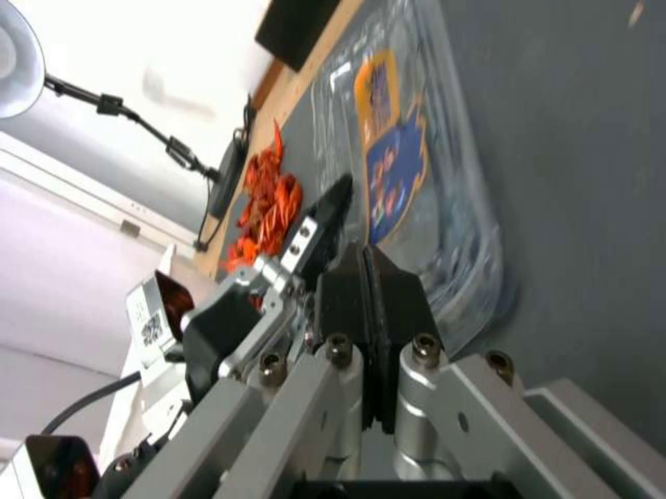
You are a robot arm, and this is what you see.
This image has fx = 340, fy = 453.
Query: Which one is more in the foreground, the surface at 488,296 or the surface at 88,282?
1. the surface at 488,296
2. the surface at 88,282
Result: 1
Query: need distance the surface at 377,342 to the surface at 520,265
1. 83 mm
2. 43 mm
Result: 1
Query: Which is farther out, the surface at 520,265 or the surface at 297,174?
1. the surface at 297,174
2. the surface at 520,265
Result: 1
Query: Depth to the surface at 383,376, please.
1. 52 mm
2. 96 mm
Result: 2
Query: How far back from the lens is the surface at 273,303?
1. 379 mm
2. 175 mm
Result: 2
